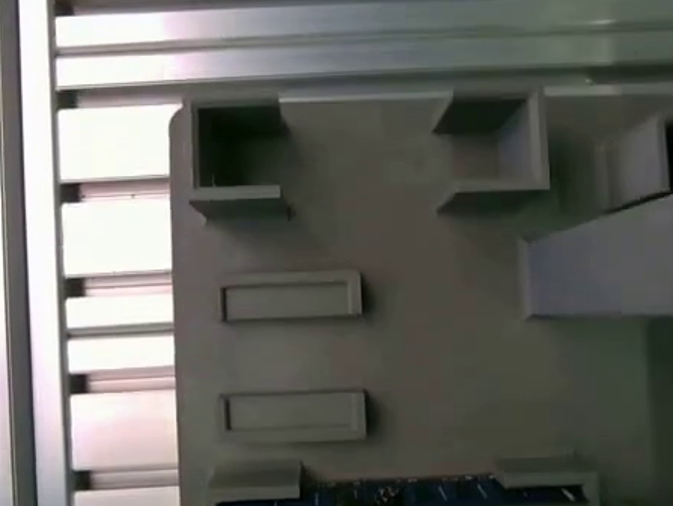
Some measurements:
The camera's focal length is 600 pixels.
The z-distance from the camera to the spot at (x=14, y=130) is 25.2 cm.
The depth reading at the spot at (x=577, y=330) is 24.4 cm.
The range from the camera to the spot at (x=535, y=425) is 23.9 cm.
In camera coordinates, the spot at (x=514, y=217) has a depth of 24.6 cm.
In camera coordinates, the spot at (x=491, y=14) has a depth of 25.8 cm.
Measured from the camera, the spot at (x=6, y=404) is 23.9 cm away.
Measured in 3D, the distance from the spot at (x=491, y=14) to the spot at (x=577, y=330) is 13.7 cm.
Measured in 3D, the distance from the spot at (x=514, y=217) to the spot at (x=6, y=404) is 22.2 cm.
